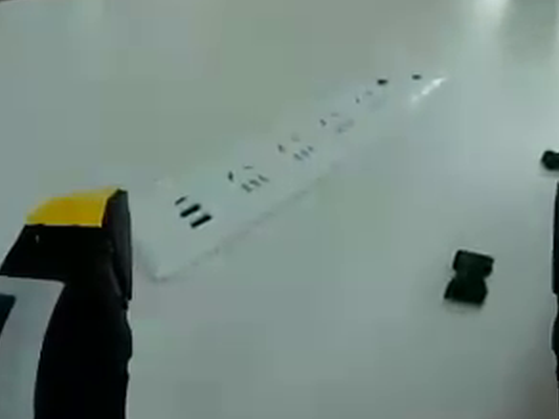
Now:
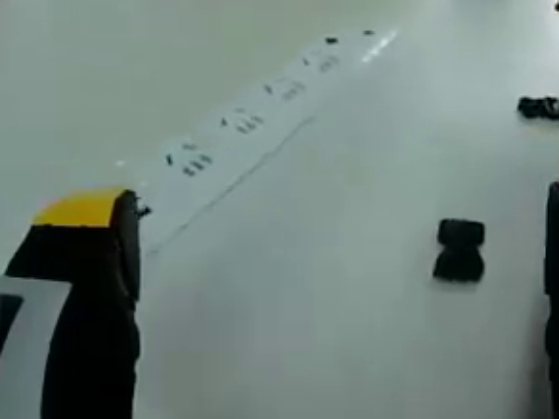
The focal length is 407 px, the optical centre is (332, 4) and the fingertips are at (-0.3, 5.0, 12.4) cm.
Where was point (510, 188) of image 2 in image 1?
[520, 228]
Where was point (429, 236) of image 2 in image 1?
[444, 264]
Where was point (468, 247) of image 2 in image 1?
[476, 276]
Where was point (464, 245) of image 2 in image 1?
[473, 274]
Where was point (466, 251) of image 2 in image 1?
[474, 279]
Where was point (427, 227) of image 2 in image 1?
[442, 257]
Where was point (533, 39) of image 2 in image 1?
out of view
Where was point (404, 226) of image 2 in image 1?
[420, 256]
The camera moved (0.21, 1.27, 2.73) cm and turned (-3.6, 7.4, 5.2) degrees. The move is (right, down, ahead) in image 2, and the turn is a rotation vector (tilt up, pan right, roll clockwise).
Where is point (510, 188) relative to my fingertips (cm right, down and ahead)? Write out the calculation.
Same point in image 1: (520, 228)
Lens distortion: too large to triangulate
Estimated depth ~ 16.8 cm
Right of the camera ~ 8.6 cm
Down from the camera ~ 8.9 cm
From the fingertips = (right, down, depth) - fingertips = (8.6, 8.9, 16.8) - (-0.3, 5.0, 12.4) = (8.9, 3.9, 4.4) cm
Would closing now pinch that exact spot? no
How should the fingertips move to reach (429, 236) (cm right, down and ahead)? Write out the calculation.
Same point in image 1: (444, 264)
Lens distortion: too large to triangulate
Estimated depth ~ 14.7 cm
Right of the camera ~ 4.1 cm
Down from the camera ~ 9.7 cm
From the fingertips = (right, down, depth) - fingertips = (4.1, 9.7, 14.7) - (-0.3, 5.0, 12.4) = (4.4, 4.7, 2.3) cm
Would closing now pinch that exact spot? no
